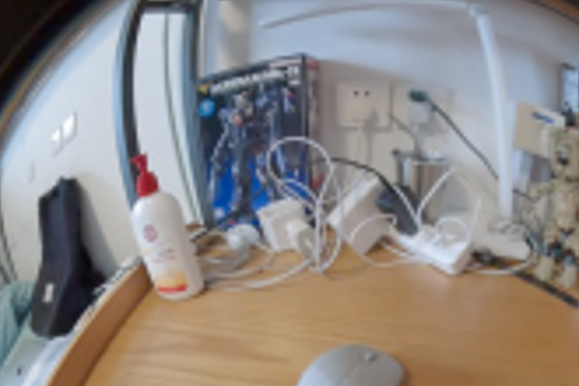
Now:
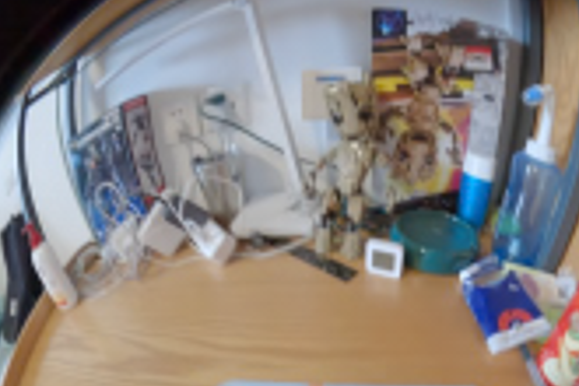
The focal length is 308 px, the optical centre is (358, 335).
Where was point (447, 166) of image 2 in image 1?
out of view
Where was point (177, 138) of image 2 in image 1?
[359, 123]
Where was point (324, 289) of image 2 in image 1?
[566, 313]
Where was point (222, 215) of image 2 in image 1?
hidden
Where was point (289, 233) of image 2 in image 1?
[507, 255]
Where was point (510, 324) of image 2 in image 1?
out of view
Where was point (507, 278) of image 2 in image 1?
out of view
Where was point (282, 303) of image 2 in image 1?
[542, 323]
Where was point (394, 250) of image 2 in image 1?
out of view
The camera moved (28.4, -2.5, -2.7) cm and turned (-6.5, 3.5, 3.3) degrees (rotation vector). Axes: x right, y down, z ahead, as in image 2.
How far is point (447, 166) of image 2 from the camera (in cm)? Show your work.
In image 1: out of view, so can't triangulate
Depth by eye ≈ 39.8 cm
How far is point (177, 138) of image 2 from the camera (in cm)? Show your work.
In image 1: (359, 123)
Lens distortion: too large to triangulate
Depth by eye ≈ 39.1 cm
